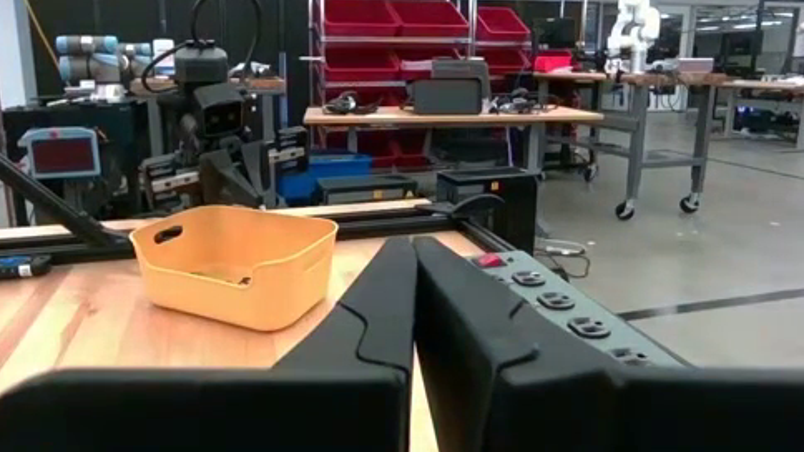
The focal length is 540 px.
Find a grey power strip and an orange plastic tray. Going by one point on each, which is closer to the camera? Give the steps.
Grey power strip: pixel (560, 301), depth ≈ 48.7 cm
Orange plastic tray: pixel (235, 261), depth ≈ 65.1 cm
Comparison: 48.7 < 65.1
Closer to the camera: grey power strip
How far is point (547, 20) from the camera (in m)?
4.50
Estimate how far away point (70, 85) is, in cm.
258.1
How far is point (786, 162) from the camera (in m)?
5.09
